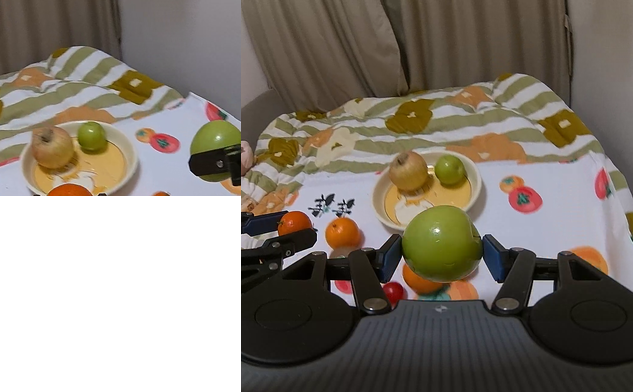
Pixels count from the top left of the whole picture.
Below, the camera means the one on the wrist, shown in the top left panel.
<question>the point at [192, 80] vs the point at [228, 191], which is further away
A. the point at [228, 191]
B. the point at [192, 80]</question>
<answer>B.</answer>
<question>The point at [182, 2] is how far from the camera?
A. 0.29 m
B. 1.05 m
C. 0.55 m
D. 2.02 m</question>
<answer>B.</answer>
<question>The point at [163, 41] — depth?
A. 0.71 m
B. 1.26 m</question>
<answer>B.</answer>
